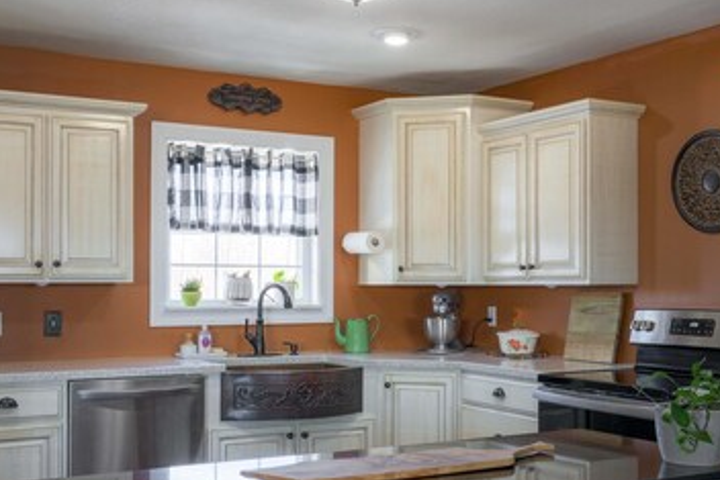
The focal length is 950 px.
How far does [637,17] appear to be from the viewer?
13.6 feet

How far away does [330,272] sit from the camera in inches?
214

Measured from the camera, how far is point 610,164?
4.51m

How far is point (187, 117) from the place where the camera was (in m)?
5.08

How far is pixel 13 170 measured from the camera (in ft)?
14.1

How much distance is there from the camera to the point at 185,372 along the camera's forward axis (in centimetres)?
435

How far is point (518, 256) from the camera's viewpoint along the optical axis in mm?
4843

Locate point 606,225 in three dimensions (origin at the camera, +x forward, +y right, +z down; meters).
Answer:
(4.49, 1.17, -0.07)

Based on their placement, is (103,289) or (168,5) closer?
(168,5)

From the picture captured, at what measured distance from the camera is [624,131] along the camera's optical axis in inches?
179

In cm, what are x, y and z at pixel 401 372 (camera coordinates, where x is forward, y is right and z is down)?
(476, 21, 67)

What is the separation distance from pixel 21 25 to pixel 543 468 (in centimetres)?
330

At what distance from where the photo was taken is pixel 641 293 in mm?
4541

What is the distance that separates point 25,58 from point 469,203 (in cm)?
234

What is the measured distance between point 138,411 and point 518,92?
2.76m

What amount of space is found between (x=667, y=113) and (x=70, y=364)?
302cm

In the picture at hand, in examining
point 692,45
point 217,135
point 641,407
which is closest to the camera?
point 641,407

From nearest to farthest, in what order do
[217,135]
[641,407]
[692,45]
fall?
[641,407], [692,45], [217,135]

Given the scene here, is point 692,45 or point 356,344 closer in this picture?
point 692,45

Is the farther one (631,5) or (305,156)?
(305,156)

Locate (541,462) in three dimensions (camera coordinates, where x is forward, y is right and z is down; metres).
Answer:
(2.13, 0.41, 0.51)

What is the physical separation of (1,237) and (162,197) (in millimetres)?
927

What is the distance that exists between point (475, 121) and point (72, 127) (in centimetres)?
206
